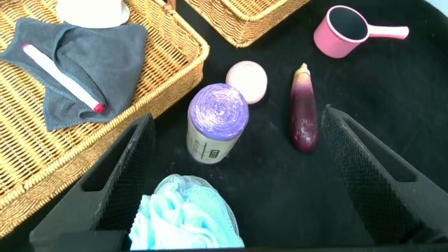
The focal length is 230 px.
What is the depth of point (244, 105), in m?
0.24
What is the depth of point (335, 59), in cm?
45.1
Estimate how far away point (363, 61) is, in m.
0.46
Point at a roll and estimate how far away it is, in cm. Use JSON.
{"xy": [218, 109], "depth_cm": 23.2}
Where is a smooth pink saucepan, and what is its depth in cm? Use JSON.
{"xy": [344, 30], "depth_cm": 43.8}
